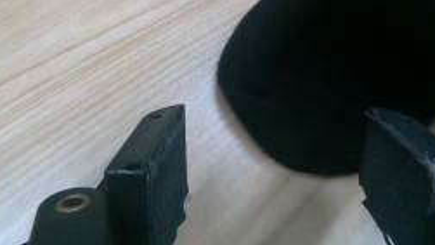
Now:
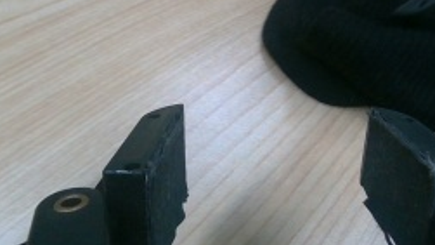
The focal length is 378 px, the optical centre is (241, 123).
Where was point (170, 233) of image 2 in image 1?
on the gripper
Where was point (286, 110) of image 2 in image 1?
hidden
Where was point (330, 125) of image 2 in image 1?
out of view
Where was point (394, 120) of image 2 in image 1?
on the gripper
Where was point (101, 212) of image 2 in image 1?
on the gripper
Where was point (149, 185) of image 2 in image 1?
on the gripper
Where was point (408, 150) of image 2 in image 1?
on the gripper
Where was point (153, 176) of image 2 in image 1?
on the gripper
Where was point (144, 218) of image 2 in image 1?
on the gripper
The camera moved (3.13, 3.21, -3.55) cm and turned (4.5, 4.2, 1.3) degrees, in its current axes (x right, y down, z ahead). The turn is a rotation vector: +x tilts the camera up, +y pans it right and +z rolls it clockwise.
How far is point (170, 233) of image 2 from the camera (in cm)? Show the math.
In image 1: it moves with the camera, so can't triangulate
Estimated depth ≈ 8.4 cm
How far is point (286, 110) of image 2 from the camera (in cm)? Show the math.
In image 1: hidden, so can't triangulate
Estimated depth ≈ 16.4 cm
